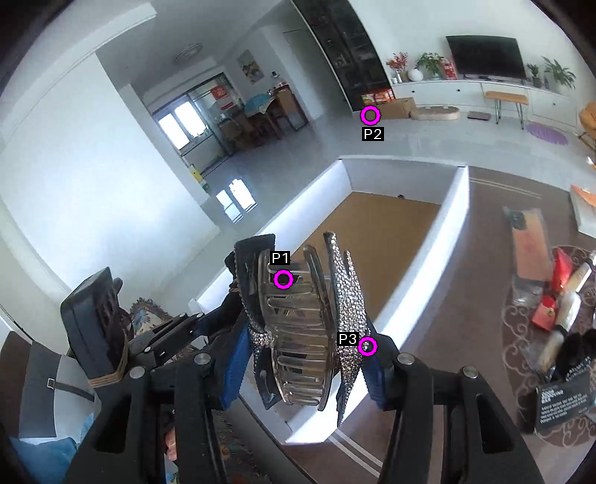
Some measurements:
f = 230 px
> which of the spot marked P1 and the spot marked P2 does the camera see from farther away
spot marked P2
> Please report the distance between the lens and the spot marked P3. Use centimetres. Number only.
8.8
